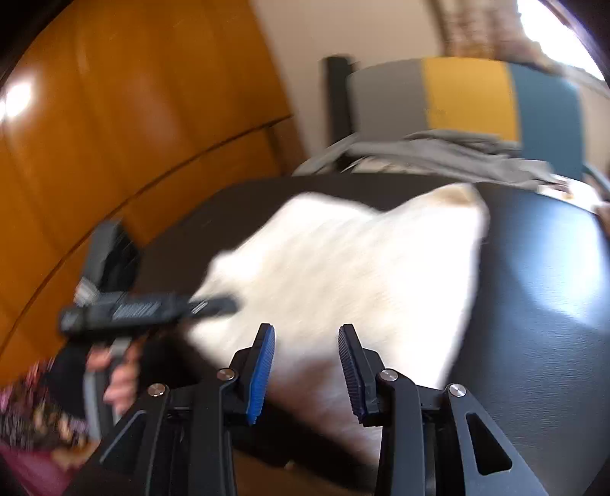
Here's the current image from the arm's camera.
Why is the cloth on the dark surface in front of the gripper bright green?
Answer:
It isn't green; the cloth in front of the gripper is a creamy white.
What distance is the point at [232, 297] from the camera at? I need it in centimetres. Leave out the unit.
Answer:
20.5
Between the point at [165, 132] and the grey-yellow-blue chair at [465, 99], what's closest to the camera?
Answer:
grey-yellow-blue chair at [465, 99]
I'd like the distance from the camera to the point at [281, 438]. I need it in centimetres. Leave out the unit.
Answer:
15.3
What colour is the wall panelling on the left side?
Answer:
It is a warm orange-brown.
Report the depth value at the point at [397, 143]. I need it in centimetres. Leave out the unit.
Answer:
78.2
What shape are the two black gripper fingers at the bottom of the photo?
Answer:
They are narrow and taper to slim tips pointing upward.
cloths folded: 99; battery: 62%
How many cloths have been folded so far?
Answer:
99 cloths
